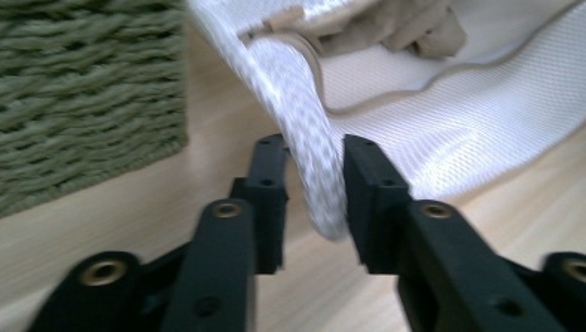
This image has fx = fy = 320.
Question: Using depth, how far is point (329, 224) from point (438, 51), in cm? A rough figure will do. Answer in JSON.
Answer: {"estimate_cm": 18}

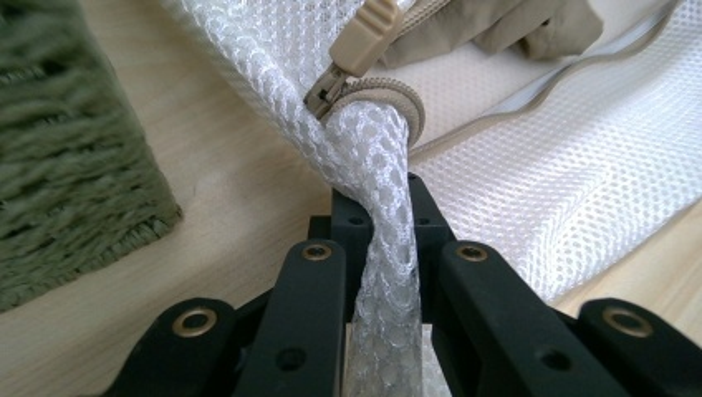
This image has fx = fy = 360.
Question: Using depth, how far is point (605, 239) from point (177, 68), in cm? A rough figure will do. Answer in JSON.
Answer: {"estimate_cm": 18}

